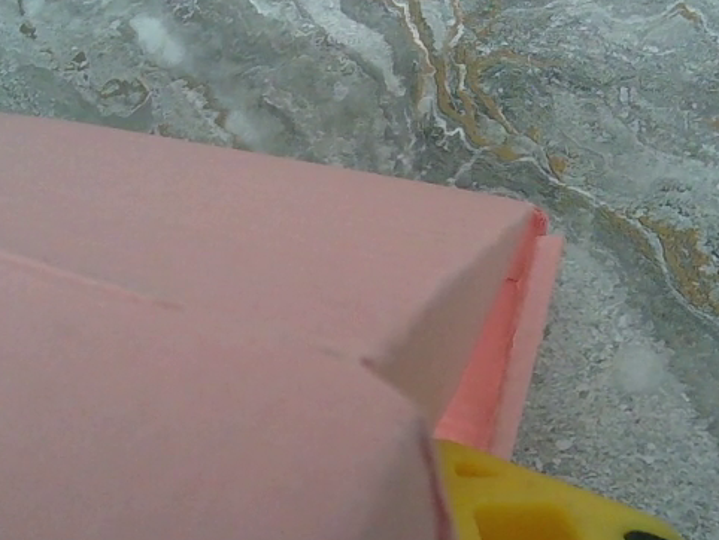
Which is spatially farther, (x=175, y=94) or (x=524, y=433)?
(x=175, y=94)

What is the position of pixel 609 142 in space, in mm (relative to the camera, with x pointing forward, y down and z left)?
(164, -37, -72)

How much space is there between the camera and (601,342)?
0.491 feet

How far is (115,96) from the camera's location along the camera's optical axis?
0.22 m

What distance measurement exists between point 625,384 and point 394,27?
134 millimetres

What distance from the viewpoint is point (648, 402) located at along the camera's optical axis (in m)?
0.14

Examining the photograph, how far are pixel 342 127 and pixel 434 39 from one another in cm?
4.3

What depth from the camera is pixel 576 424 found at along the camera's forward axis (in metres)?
0.15

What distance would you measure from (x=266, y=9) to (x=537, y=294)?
5.70 inches

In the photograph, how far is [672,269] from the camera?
0.15 meters

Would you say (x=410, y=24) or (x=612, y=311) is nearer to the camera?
(x=612, y=311)

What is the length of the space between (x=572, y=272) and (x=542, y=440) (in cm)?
4.5

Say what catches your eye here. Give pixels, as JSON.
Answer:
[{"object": "pink card", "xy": [179, 387]}]

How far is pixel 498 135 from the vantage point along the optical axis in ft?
0.57

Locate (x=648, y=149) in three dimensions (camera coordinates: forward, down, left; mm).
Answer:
(160, -34, -82)

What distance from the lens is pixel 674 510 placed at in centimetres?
13.5

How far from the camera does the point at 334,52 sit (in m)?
0.20

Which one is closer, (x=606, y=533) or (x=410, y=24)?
(x=606, y=533)
